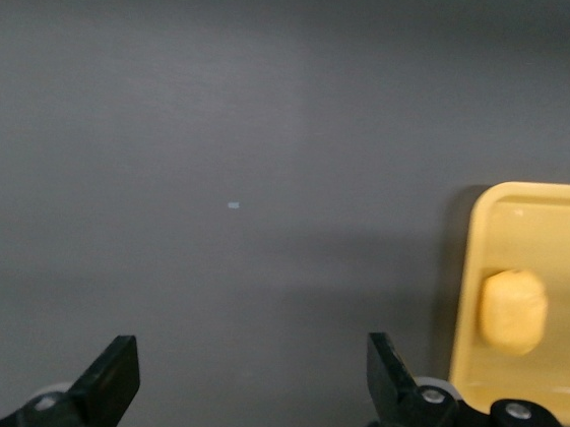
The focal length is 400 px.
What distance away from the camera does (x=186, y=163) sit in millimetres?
426

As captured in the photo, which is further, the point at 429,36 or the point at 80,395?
the point at 429,36

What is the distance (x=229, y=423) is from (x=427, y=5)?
1.672 ft

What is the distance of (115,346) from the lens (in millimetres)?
138

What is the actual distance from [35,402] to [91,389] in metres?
0.015

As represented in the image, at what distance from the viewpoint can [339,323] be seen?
444mm

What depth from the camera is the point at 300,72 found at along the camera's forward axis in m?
0.412

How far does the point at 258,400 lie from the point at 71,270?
0.261m

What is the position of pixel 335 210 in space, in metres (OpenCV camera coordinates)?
(0.055, -0.003, 0.429)

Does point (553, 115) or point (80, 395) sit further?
point (553, 115)

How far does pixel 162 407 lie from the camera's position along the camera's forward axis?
46.0cm

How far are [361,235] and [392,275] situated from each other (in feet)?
0.186

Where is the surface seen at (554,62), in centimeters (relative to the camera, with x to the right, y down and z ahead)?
(27.7, -15.5, 40.5)

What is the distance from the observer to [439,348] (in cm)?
44.5

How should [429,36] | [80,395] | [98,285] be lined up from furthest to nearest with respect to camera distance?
[98,285] → [429,36] → [80,395]

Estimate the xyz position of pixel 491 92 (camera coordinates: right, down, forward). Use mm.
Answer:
(215, -127, 410)

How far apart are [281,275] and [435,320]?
0.179m

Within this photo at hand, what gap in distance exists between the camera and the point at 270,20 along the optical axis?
40.6cm

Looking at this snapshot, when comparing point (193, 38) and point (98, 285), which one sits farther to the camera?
point (98, 285)

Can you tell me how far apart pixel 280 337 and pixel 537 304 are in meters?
0.265

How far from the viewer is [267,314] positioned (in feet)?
1.457

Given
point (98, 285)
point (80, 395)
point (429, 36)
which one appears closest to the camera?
point (80, 395)

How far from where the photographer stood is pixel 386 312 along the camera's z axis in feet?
1.447
